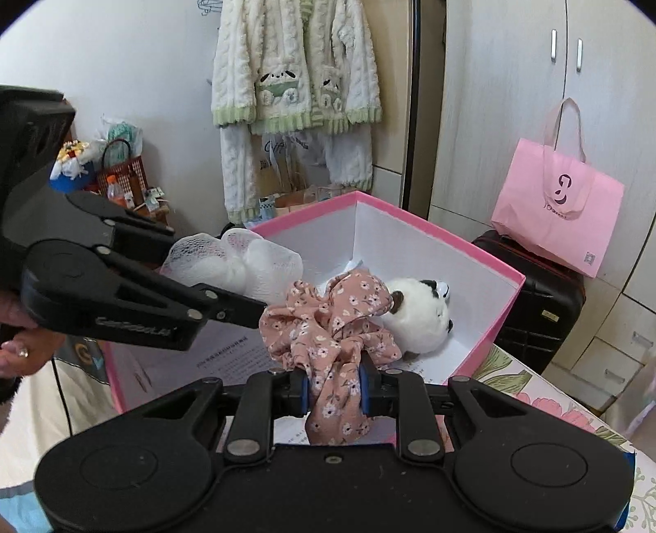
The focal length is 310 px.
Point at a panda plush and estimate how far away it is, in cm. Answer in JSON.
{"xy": [418, 316], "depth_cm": 24.9}
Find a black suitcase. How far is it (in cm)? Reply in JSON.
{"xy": [532, 303], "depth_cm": 62.7}
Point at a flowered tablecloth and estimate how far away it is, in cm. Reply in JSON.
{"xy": [545, 394], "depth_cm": 24.8}
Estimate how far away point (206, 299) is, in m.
0.141
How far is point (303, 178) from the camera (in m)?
1.449
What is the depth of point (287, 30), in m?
0.628
